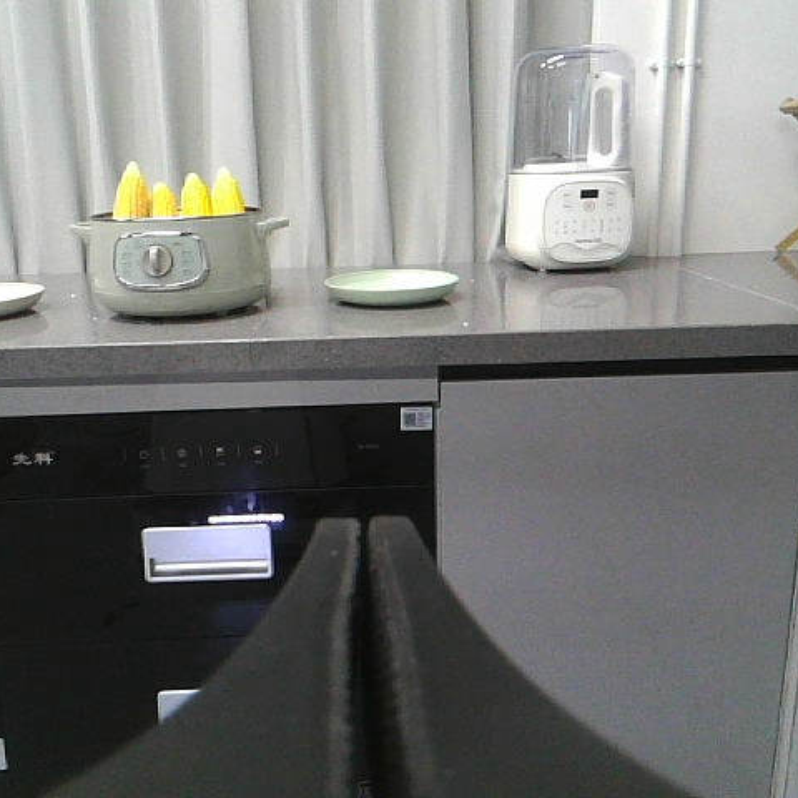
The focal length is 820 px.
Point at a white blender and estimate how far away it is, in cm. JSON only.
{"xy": [569, 158], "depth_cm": 143.2}
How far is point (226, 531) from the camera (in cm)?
106.2
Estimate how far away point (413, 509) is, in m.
1.056
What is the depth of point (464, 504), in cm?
105.2
